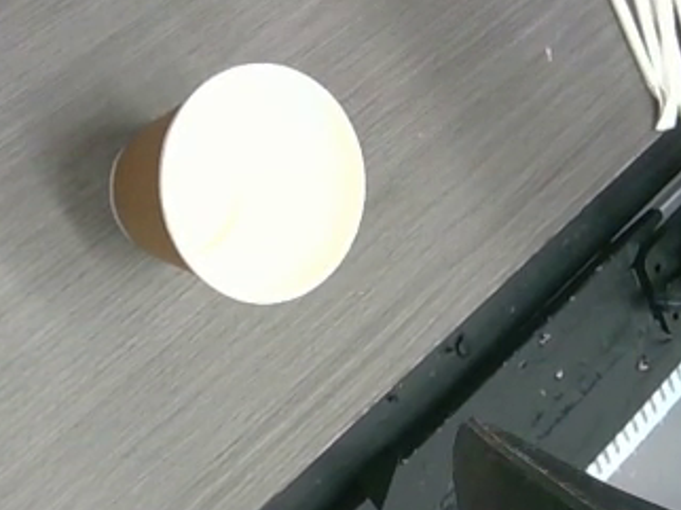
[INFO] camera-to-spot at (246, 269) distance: 308 millimeters
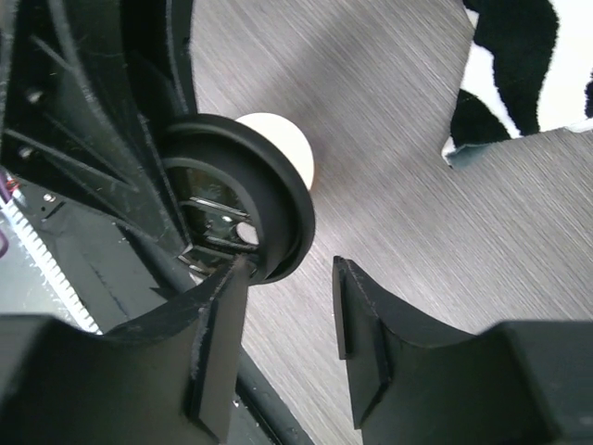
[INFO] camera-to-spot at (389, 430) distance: 74 millimeters
